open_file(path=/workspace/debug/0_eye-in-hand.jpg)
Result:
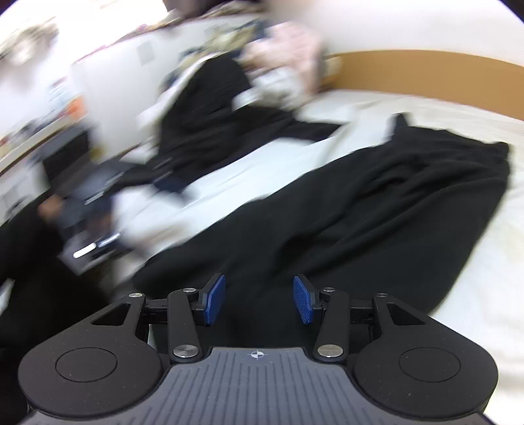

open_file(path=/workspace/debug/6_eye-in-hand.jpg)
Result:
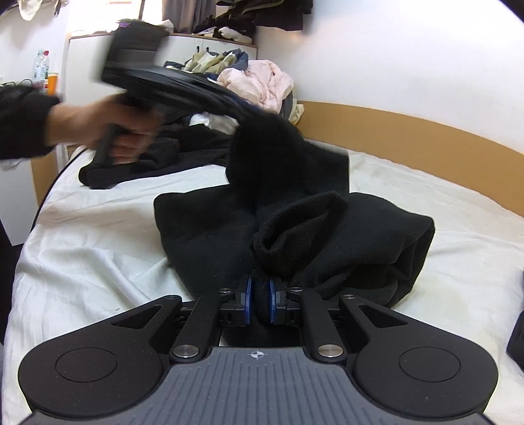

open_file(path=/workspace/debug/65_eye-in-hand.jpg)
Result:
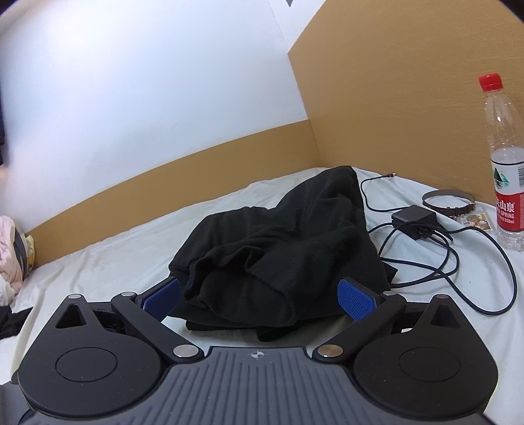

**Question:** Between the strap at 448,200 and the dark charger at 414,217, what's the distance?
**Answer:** 0.113 metres

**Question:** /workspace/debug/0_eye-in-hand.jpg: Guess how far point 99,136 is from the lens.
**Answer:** 1.139 metres

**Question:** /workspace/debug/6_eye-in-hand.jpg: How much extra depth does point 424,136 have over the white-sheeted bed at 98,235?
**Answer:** 0.541 metres

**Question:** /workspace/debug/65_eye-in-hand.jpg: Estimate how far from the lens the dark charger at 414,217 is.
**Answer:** 0.295 metres

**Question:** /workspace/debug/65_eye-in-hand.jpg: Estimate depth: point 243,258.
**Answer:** 0.230 metres

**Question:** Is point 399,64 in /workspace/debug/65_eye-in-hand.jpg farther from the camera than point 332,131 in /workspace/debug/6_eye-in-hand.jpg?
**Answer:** no

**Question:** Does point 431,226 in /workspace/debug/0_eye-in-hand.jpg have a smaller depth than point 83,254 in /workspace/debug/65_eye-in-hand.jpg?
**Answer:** yes

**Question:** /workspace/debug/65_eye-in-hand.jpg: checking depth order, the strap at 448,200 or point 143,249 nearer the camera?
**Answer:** the strap at 448,200

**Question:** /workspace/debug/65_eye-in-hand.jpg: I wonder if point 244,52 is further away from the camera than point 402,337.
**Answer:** yes

